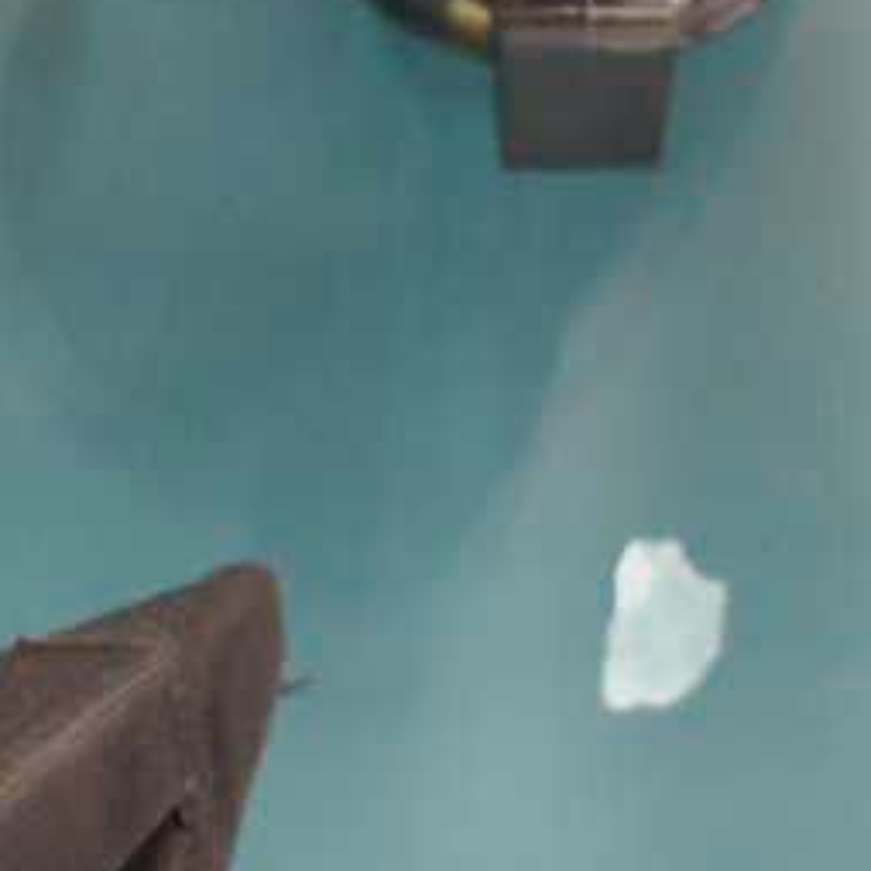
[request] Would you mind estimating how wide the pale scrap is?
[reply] 0.012 meters
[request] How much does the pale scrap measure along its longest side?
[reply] 0.019 meters
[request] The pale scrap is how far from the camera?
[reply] 0.230 meters
